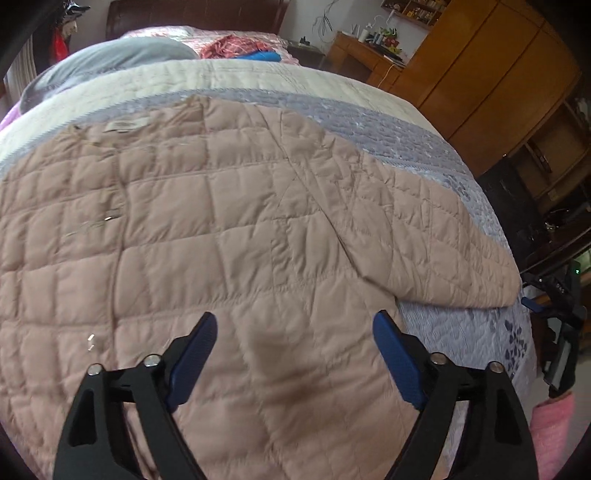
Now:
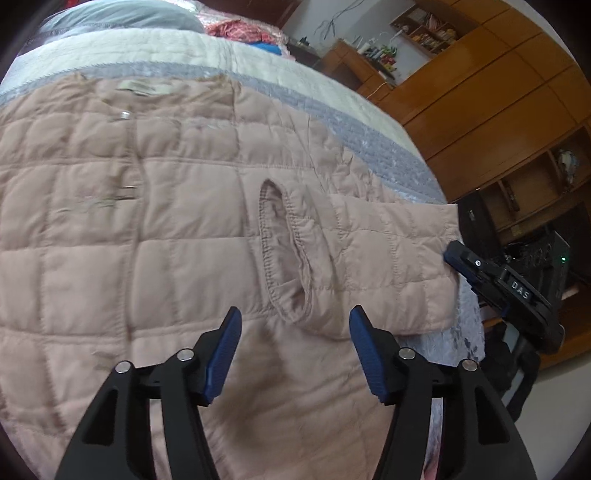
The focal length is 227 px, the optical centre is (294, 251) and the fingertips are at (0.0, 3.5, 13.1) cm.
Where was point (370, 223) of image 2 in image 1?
[354, 203]
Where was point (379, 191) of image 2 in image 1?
[371, 168]
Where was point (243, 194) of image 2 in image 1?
[211, 196]
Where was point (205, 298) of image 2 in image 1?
[174, 290]
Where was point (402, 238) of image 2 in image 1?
[403, 214]
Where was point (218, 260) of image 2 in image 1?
[184, 257]
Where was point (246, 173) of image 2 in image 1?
[215, 177]
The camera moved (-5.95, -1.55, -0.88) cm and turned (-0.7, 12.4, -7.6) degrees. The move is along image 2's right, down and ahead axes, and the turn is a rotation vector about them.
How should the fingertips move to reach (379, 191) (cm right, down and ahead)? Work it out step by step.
Same point in image 1: (371, 168)
Lens distortion: small
Corrected for the turn = (371, 168) rotated by (0.7, -12.4, 7.6) degrees = (329, 177)
Parallax in x = 329 - 379 = -50 px
Pixels from centre = 329 - 294 = 35 px
Depth = (focal length * move right - pixels from centre * move ahead) / parallax = (227 * (-5.95) - 35 * (-0.88)) / (-50) = (-1350.65 - (-30.8)) / (-50) = -1319.85 / (-50) = 26.4 cm
Right of the camera ~ 10.6 cm
Down from the camera ~ -7.6 cm
From the fingertips = (right, down, depth) - fingertips = (10.6, -7.6, 26.4) - (0.0, 3.5, 13.1) = (10.6, -11.1, 13.3) cm
Between the fingers? no
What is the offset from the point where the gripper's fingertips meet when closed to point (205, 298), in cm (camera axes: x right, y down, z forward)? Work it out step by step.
Same point in image 1: (174, 290)
Lens distortion: too large to triangulate
Depth by eye ~ 12.2 cm
Right of the camera ~ -5.1 cm
Down from the camera ~ 2.7 cm
From the fingertips = (right, down, depth) - fingertips = (-5.1, 2.7, 12.2) - (0.0, 3.5, 13.1) = (-5.1, -0.8, -0.9) cm
Between the fingers? no
